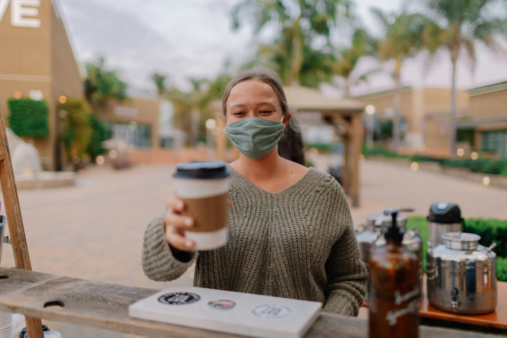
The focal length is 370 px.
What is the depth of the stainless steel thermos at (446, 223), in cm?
233.6
